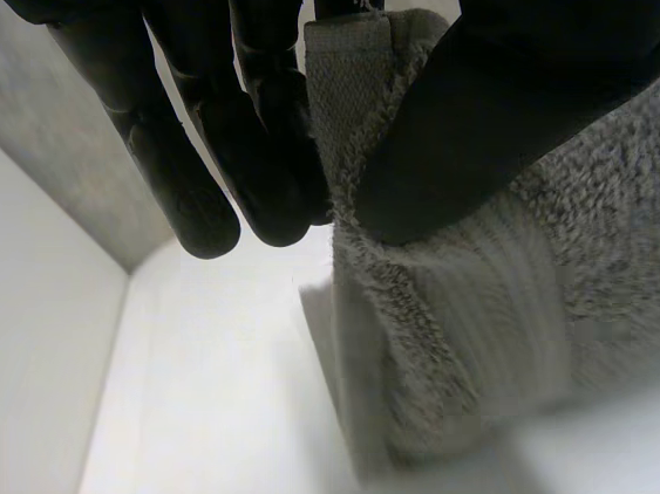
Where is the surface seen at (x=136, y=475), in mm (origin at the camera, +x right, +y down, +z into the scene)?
(-151, 179, 356)

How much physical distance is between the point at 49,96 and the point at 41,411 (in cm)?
44.1

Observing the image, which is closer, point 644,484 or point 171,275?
point 644,484

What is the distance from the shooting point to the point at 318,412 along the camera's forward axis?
302 mm

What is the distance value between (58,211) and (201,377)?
0.418m

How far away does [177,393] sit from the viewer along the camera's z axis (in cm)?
41.0

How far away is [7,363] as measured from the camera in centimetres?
41.0

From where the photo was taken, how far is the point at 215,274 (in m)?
0.563

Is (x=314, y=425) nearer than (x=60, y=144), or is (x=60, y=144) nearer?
(x=314, y=425)

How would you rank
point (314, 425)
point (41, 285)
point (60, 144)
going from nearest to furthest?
1. point (314, 425)
2. point (41, 285)
3. point (60, 144)

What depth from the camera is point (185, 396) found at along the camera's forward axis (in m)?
0.402

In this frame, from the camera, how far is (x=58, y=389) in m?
0.442

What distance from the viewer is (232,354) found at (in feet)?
1.347

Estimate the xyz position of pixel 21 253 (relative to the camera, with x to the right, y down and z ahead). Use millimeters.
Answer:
(-358, 8, 531)

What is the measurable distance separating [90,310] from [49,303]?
0.068 metres

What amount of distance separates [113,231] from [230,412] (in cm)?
48.6

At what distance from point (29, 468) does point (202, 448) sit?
14.9 cm

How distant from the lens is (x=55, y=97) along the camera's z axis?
0.636 meters

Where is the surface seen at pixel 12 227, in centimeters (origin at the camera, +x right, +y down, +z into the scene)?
(-37.9, -2.3, 54.7)

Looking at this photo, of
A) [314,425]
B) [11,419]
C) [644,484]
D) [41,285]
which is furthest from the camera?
[41,285]

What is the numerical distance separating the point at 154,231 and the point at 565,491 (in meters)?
0.682

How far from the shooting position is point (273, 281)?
46.9 cm

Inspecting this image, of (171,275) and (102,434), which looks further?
(171,275)
